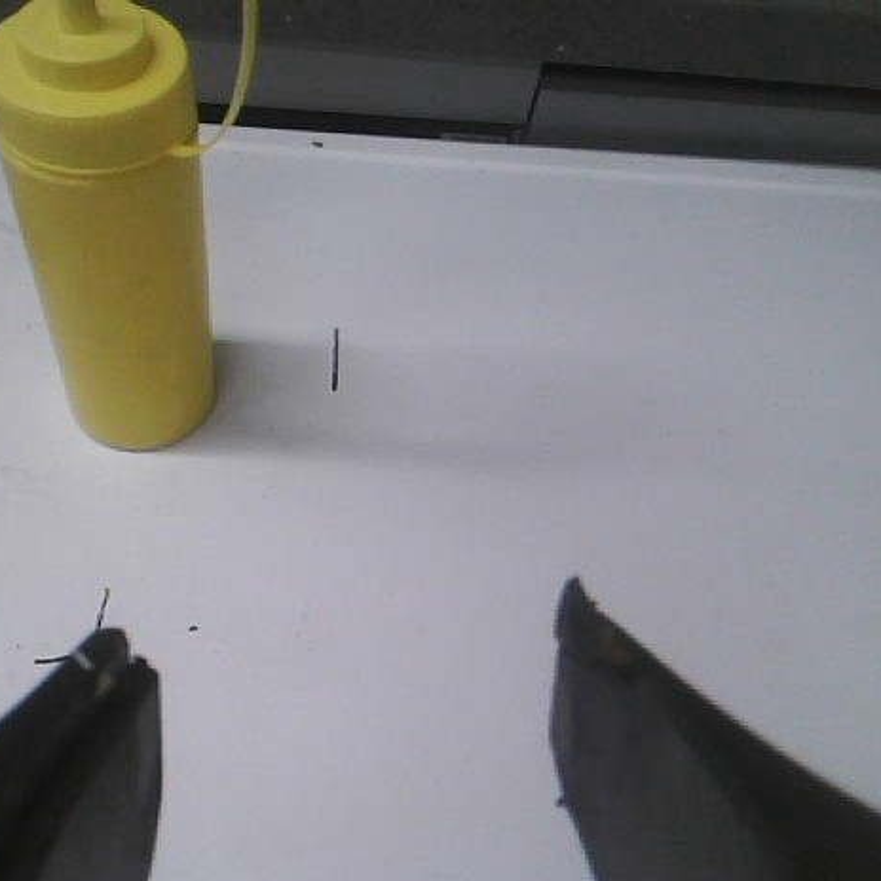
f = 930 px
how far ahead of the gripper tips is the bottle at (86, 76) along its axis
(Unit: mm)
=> approx. 181 millimeters
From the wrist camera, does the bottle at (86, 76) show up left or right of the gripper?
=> left
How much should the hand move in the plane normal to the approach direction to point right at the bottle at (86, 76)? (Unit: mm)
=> left: 73 millimeters and up: 72 millimeters
